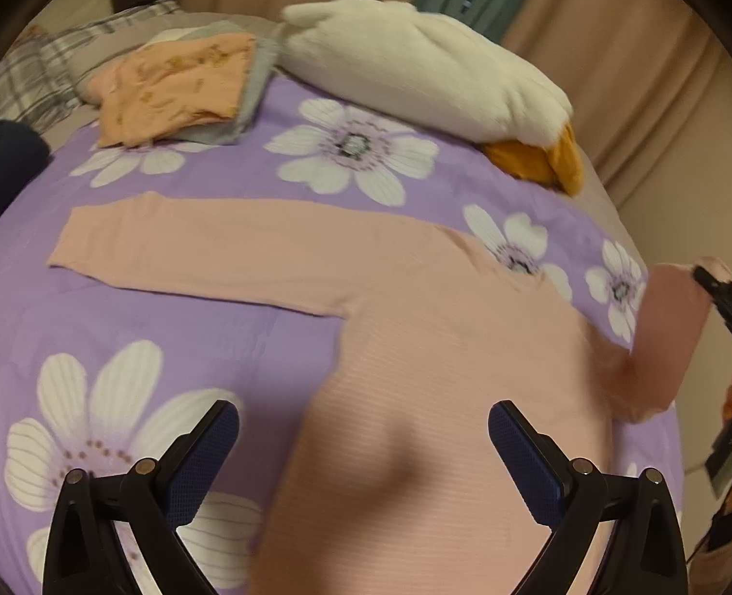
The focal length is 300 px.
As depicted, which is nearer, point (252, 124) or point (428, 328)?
point (428, 328)

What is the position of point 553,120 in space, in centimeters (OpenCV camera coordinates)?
(26.8, -26.0, 30.9)

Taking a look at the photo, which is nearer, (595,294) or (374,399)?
(374,399)

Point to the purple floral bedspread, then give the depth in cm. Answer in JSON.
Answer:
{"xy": [212, 314], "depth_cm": 23.1}

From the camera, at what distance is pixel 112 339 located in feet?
0.615

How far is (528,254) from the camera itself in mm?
402

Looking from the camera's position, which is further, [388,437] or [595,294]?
[595,294]

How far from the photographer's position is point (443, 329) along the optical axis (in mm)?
273

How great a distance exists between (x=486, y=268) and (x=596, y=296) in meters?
0.266

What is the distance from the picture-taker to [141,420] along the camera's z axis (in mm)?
163

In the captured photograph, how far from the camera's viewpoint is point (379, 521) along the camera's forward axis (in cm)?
17.0

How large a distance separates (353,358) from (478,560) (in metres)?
0.210

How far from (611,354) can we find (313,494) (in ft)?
1.451

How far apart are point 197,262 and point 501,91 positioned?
45.1 cm

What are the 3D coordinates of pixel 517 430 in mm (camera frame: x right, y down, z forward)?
(50, 43, 82)

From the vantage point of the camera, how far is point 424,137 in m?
0.408

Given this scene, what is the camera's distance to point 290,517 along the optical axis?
0.158m

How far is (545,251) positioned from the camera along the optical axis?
0.422 metres
